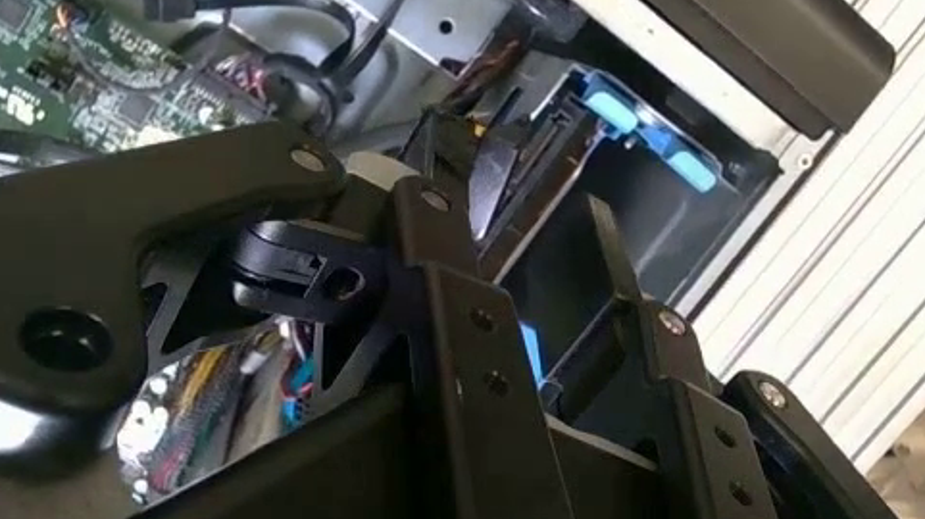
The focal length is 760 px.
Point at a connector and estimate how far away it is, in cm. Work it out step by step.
Position in the image: (164, 2)
Edges: (143, 4), (197, 0)
Size in pixels = √((197 - 143)² + (4 - 0)²) = 54 px
True size ≈ 1.9 cm
Distance from the camera = focal length · true size / size in pixels = 760 · 1.9 / 54 = 26.7 cm
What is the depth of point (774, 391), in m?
0.12
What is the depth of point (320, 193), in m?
0.10
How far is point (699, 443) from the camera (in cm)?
8.9
